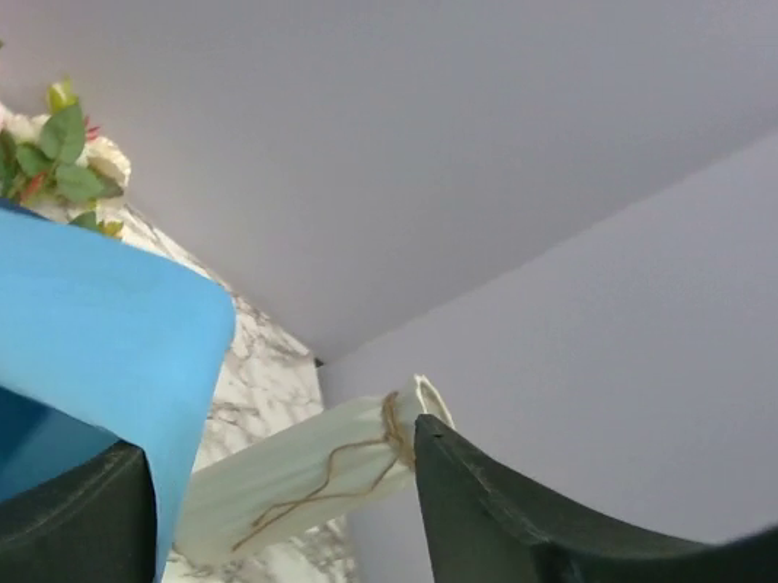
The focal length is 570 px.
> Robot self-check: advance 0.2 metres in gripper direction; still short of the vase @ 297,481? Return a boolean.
false
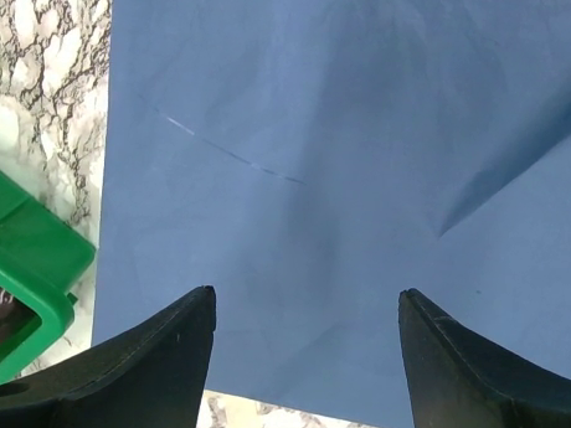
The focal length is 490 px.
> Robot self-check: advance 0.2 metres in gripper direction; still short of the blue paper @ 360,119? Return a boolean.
false
